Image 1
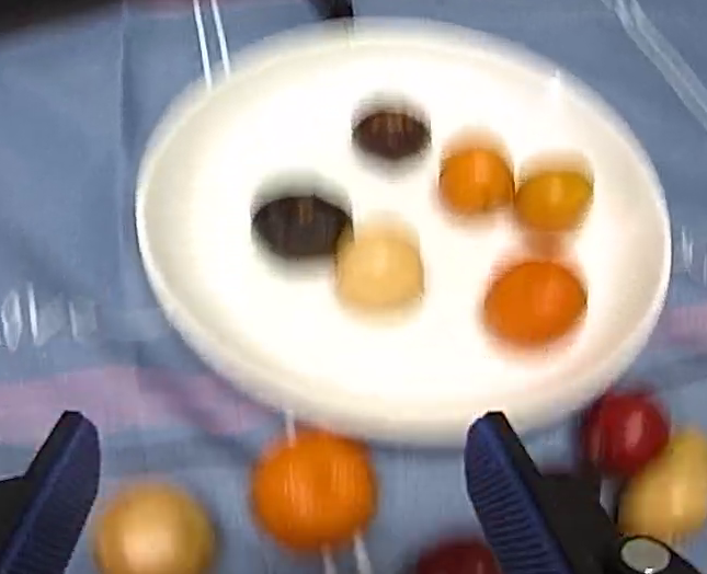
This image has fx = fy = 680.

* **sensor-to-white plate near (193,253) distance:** 302 millimetres.
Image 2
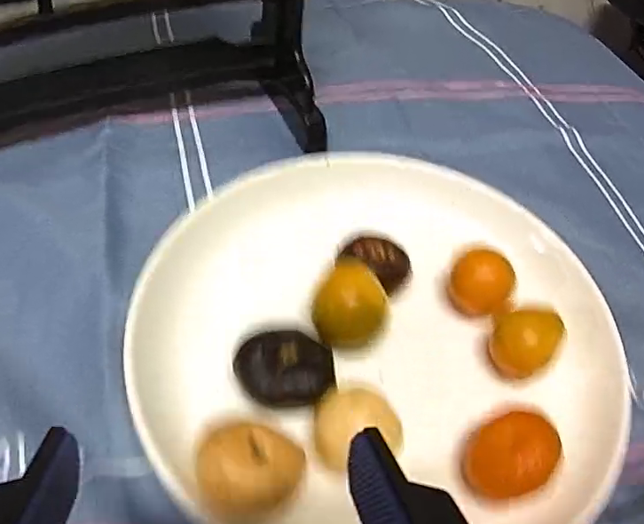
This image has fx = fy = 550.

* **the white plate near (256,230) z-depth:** 307 millimetres.
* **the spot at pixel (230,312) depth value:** 277 millimetres.
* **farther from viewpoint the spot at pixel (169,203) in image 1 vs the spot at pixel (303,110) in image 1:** The spot at pixel (303,110) in image 1.
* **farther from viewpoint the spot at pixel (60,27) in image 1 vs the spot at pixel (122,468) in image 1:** The spot at pixel (60,27) in image 1.
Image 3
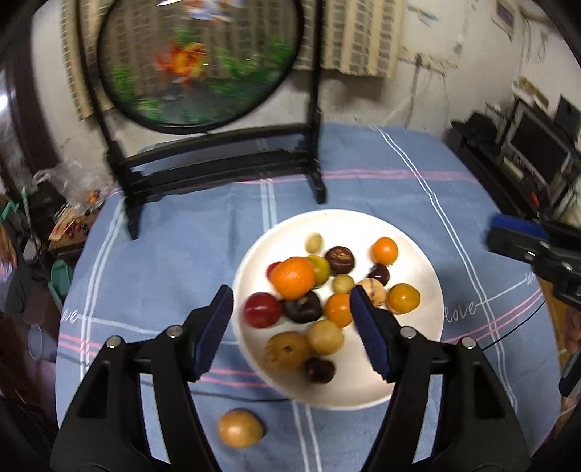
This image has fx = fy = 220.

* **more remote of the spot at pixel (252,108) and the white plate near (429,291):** The spot at pixel (252,108).
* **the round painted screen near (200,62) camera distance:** 217 millimetres.
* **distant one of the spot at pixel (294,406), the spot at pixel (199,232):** The spot at pixel (199,232).
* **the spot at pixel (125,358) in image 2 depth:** 225 millimetres.
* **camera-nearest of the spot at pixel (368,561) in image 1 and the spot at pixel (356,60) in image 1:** The spot at pixel (368,561) in image 1.
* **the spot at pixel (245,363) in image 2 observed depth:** 240 millimetres.
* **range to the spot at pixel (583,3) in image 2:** 1152 millimetres.
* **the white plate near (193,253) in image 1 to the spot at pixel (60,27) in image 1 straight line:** 258 millimetres.
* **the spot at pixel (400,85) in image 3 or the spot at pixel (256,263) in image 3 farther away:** The spot at pixel (400,85) in image 3.
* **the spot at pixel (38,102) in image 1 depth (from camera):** 379 millimetres.
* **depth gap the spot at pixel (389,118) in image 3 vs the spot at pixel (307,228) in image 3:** 634 millimetres.
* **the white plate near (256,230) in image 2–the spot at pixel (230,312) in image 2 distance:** 54 millimetres.
